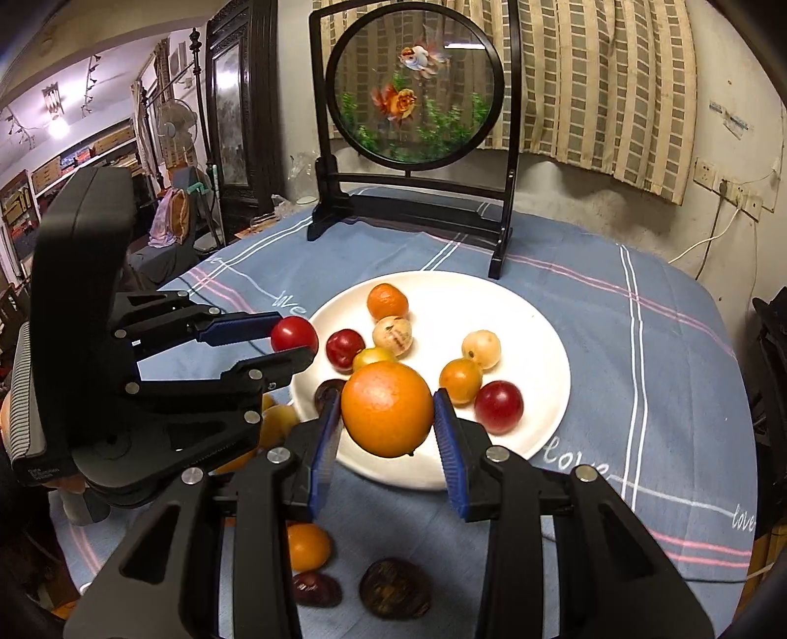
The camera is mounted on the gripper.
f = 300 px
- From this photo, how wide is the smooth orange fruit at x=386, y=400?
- 3.3cm
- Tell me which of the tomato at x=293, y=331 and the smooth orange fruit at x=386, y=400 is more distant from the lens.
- the tomato
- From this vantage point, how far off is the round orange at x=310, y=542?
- 14.8cm
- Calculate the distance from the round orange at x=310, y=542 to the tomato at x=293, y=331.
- 13.7cm
